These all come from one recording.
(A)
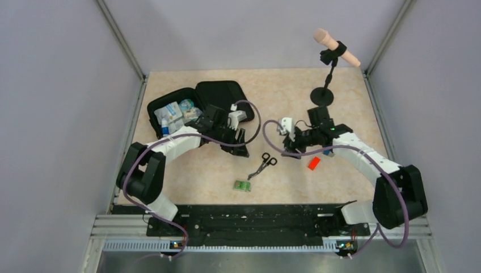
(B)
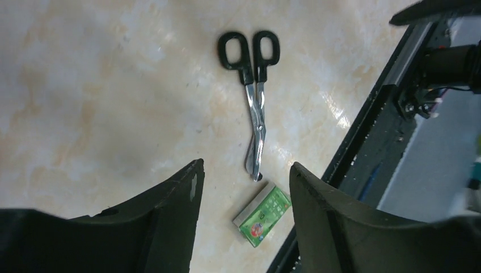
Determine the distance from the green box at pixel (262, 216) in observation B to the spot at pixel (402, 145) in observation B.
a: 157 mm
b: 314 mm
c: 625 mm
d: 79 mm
b
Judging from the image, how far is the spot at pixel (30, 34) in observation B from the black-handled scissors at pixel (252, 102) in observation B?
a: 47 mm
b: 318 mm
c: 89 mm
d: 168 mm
d
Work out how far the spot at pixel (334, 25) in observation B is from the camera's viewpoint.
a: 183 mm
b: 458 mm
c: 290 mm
c
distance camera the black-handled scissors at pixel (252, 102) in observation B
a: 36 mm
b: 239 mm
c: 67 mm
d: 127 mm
b
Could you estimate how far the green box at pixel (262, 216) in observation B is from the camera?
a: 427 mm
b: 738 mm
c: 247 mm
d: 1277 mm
c
